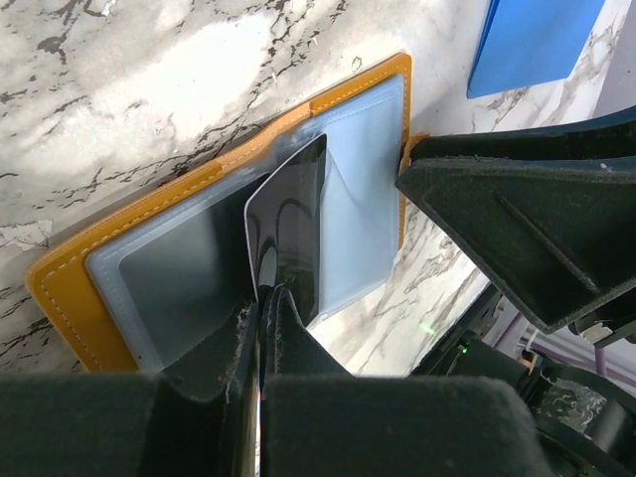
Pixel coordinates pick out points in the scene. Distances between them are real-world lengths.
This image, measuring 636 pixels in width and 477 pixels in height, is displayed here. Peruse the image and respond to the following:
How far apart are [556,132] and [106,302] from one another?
18.2 cm

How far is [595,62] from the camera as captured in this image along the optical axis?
38.9 cm

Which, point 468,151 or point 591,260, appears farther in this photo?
point 468,151

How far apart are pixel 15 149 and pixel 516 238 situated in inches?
6.38

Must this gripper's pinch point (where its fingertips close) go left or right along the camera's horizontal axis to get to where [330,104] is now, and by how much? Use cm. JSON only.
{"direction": "right", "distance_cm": 2.2}

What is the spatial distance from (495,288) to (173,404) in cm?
44.3

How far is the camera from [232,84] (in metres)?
0.122

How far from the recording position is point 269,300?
0.128m

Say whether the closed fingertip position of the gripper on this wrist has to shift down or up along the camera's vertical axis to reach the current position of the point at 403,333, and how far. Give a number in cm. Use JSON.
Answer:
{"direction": "down", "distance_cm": 4.7}

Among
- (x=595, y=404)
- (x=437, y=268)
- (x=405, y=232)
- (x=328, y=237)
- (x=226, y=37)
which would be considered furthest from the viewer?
(x=595, y=404)

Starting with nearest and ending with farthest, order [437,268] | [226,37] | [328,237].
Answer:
[226,37]
[328,237]
[437,268]

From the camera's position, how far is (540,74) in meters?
0.291

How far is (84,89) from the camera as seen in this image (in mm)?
93

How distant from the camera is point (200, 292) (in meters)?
0.131

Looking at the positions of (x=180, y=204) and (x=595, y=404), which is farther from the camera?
(x=595, y=404)

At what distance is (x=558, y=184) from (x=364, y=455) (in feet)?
0.496

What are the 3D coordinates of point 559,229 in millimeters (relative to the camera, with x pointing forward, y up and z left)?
(160, 3, -86)

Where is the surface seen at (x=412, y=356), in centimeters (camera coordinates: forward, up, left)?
(35.0, -9.5, -7.6)

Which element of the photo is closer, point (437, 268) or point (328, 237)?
point (328, 237)

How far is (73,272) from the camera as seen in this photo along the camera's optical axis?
0.102m

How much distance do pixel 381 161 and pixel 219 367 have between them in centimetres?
12.7

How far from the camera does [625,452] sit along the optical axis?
319 mm

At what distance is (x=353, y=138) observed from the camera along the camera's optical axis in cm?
16.5

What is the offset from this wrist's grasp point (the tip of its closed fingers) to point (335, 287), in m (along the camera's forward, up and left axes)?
(0.052, -0.002, -0.026)

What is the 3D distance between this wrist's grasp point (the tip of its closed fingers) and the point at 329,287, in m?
0.053

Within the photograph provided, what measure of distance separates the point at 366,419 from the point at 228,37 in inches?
4.37

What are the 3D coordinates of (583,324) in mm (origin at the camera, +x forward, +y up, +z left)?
(170, -33, -101)
